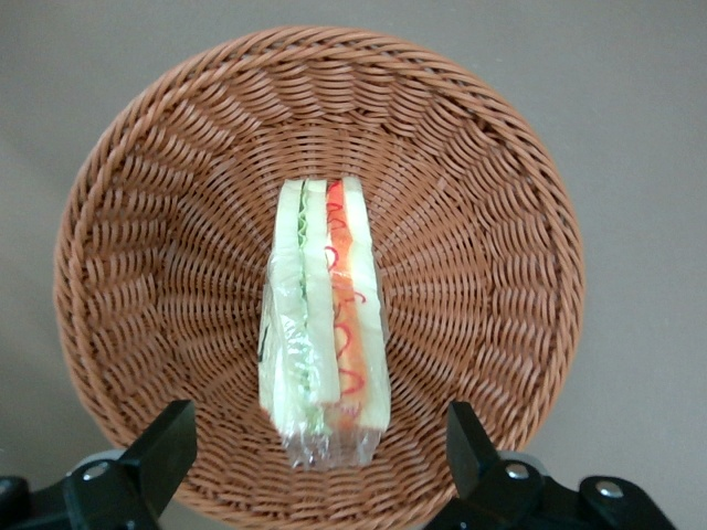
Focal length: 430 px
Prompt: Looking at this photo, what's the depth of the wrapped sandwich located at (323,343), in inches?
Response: 7.2 inches

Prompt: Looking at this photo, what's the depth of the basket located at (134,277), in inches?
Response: 10.3 inches

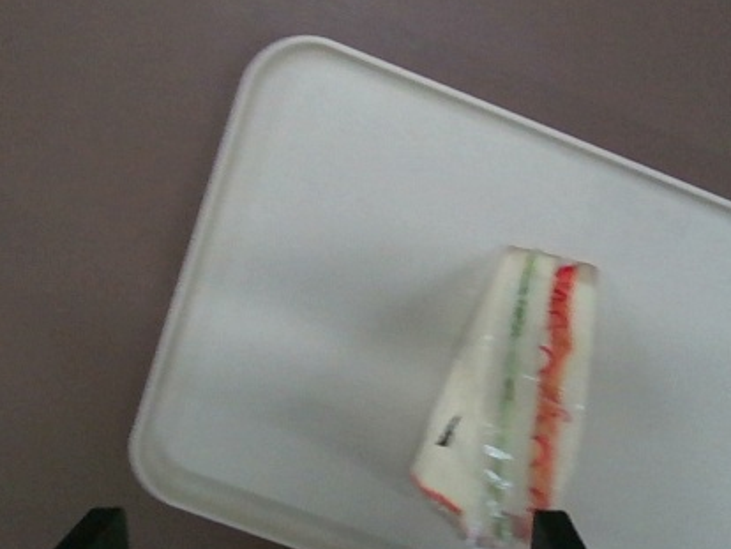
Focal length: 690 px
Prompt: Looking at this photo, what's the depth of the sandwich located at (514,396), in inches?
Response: 12.3 inches

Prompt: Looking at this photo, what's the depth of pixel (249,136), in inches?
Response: 13.7 inches

